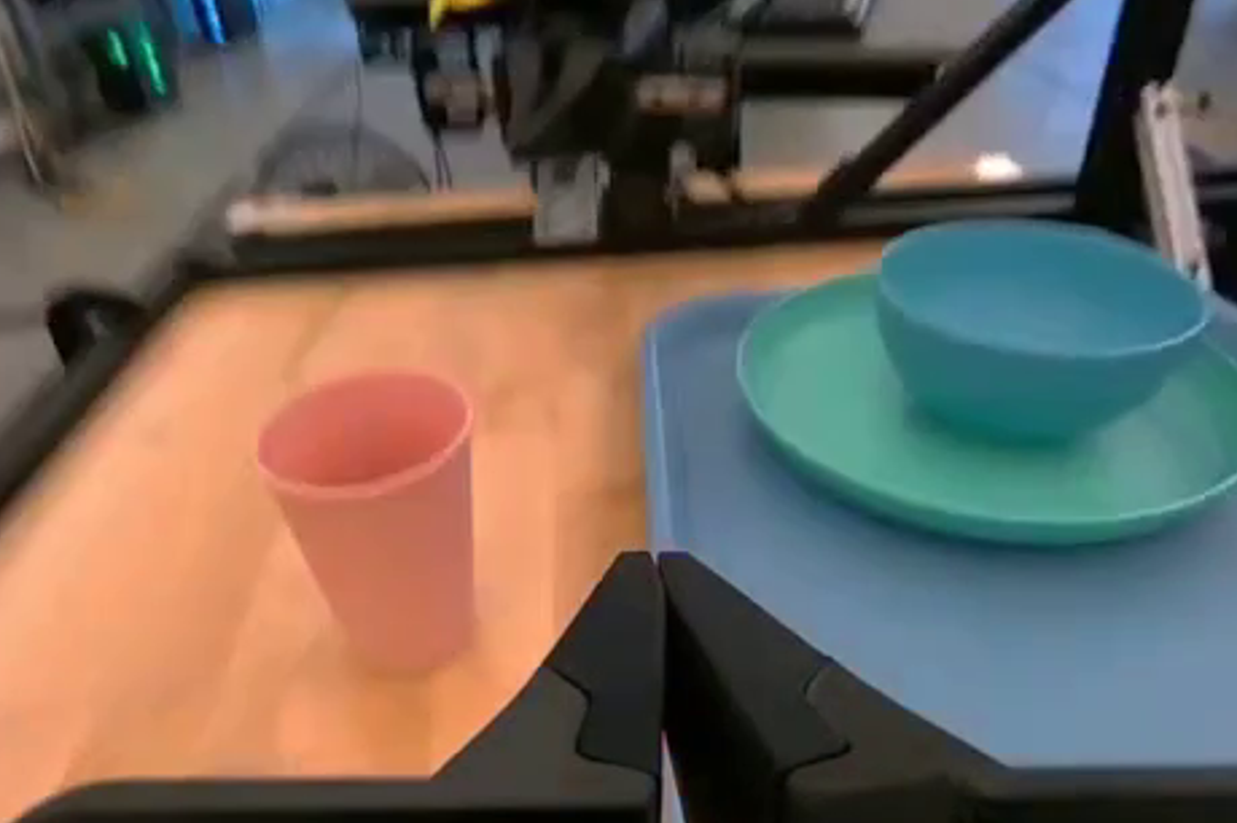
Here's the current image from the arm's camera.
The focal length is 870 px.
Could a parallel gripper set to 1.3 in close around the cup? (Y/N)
N
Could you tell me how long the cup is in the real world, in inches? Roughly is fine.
5
